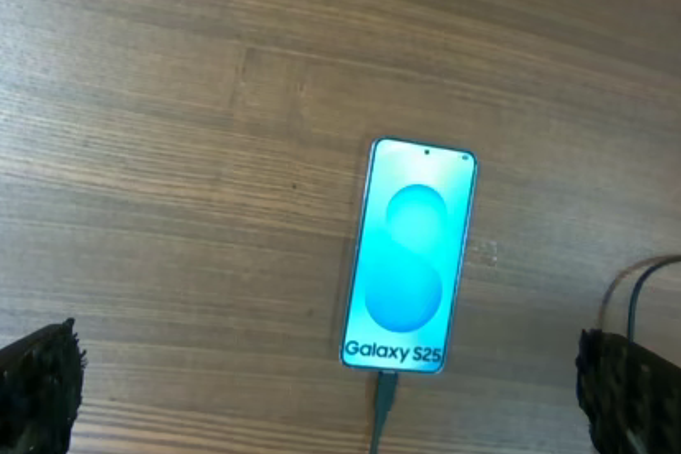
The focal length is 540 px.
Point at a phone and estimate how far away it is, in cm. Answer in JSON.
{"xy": [421, 175], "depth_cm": 33.9}
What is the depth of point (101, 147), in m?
0.308
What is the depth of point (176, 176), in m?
0.317
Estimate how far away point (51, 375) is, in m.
0.087
